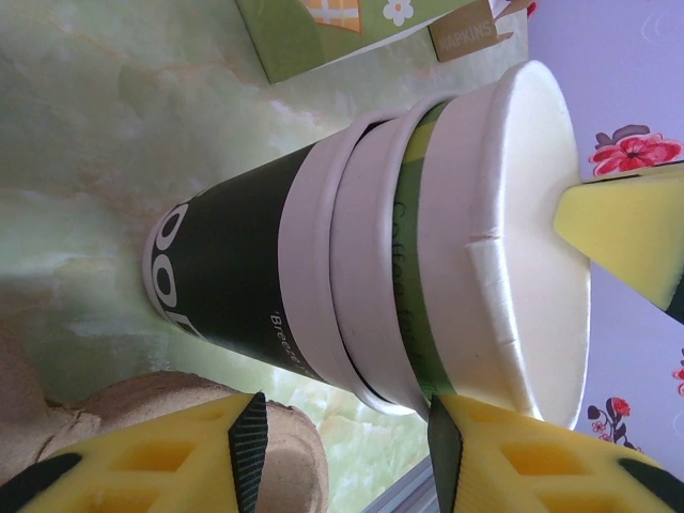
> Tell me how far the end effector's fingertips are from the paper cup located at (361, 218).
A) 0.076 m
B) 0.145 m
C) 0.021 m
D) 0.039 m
D
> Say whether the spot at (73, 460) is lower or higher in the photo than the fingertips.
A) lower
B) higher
A
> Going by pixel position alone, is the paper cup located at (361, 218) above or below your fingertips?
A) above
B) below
A
